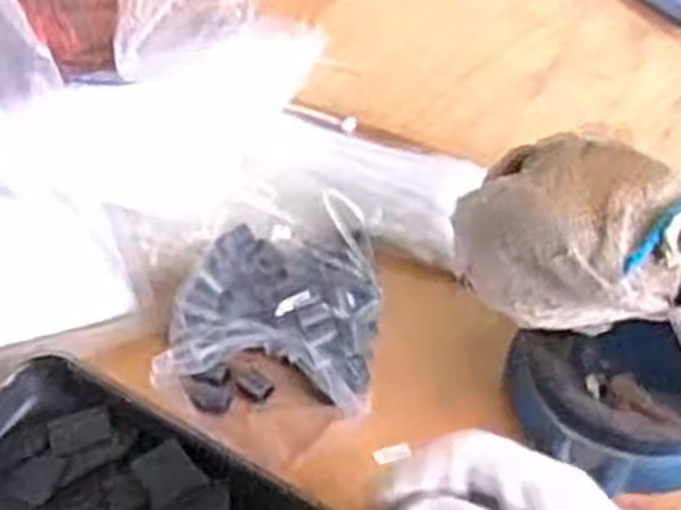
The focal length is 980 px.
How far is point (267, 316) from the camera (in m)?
0.55
